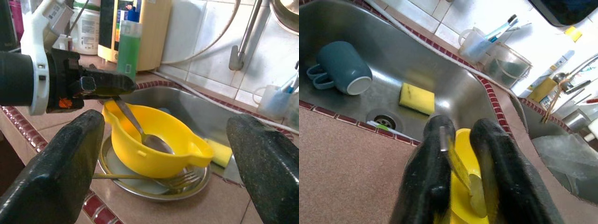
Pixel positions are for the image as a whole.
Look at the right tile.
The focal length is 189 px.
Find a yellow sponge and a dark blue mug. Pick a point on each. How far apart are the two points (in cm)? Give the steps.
Yellow sponge: at (417, 98), depth ≈ 50.7 cm
Dark blue mug: at (344, 67), depth ≈ 37.6 cm
Difference in the image plane ≈ 13.6 cm
Depth difference = 50.7 - 37.6 = 13.1 cm
Straight-line distance = √(difference in the image plane² + depth difference²) = √(13.6² + 13.1²) = 18.9 cm
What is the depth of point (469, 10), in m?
0.503
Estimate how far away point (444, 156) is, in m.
0.070
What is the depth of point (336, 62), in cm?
37.4
